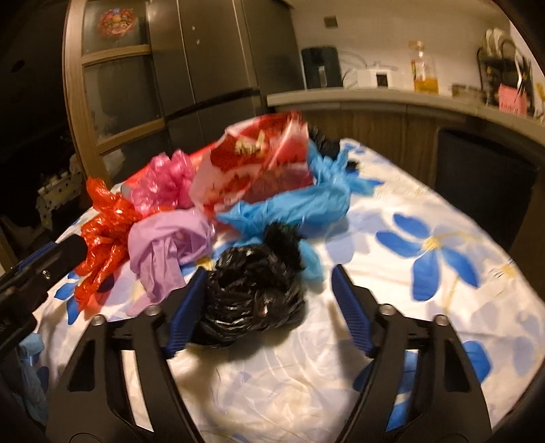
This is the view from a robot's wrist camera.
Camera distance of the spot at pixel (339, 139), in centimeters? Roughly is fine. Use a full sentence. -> From the lens, the spot at pixel (339, 139) is about 85 cm away.
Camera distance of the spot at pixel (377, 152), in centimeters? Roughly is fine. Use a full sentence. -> From the lens, the spot at pixel (377, 152) is about 79 cm away.
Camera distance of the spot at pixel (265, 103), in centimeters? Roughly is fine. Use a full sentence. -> From the lens, the spot at pixel (265, 103) is about 88 cm away.
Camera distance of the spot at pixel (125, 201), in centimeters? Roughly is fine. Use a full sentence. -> From the lens, the spot at pixel (125, 201) is about 19 cm away.
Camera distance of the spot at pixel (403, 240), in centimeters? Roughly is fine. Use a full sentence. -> From the lens, the spot at pixel (403, 240) is about 16 cm away.
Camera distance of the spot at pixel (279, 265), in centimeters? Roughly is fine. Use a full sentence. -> From the lens, the spot at pixel (279, 265) is about 12 cm away.
